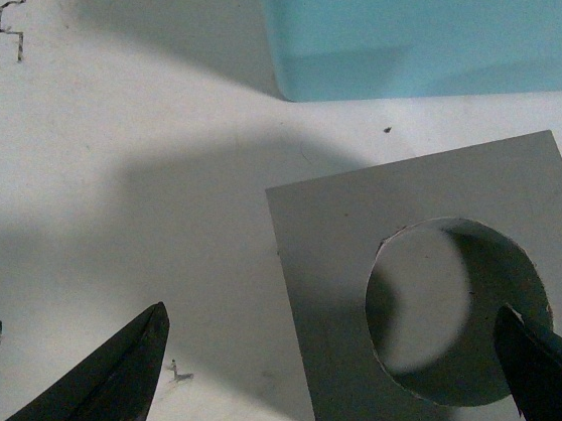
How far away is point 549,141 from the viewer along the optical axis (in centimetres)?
12.0

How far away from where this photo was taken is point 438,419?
0.328ft

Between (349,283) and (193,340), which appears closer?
(349,283)

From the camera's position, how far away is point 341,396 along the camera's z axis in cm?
10.2

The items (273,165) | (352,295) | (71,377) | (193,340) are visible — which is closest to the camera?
(71,377)

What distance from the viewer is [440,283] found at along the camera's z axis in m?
0.123

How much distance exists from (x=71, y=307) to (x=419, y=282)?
0.520 feet

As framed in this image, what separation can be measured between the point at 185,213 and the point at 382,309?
0.115 m

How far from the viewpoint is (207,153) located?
208 millimetres

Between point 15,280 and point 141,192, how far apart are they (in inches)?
2.85

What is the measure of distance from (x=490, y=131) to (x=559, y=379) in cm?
15.9

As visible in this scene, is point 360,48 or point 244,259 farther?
point 244,259

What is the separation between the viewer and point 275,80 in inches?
8.57

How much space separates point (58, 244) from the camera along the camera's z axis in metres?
0.196

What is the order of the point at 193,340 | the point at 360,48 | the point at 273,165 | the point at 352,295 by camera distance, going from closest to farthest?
the point at 352,295, the point at 360,48, the point at 193,340, the point at 273,165

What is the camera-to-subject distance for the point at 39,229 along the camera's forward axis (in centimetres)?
19.8

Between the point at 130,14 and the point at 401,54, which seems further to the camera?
the point at 130,14

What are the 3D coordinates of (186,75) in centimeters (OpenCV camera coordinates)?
(-5.1, -7.3, 21.9)

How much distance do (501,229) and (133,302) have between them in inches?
6.20

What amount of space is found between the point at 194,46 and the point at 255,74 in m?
0.038

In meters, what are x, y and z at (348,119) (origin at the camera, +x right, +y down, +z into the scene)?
(0.035, -0.047, 0.210)

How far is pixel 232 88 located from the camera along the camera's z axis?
217mm

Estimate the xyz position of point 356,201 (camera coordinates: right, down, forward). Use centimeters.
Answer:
(2.2, -0.2, 11.5)
